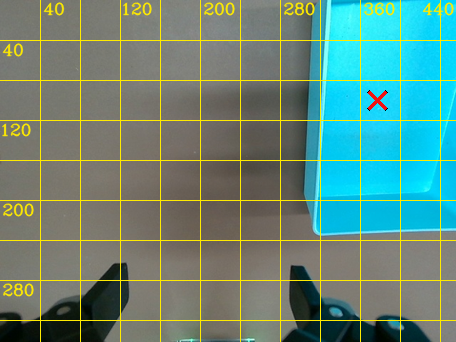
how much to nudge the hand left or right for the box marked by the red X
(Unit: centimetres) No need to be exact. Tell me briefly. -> 24 cm right or so.
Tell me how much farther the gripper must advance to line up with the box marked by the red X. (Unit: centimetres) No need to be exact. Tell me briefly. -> About 27 cm.
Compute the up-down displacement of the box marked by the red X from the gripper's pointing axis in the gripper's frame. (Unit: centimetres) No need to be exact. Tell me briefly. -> Just 14 cm up.
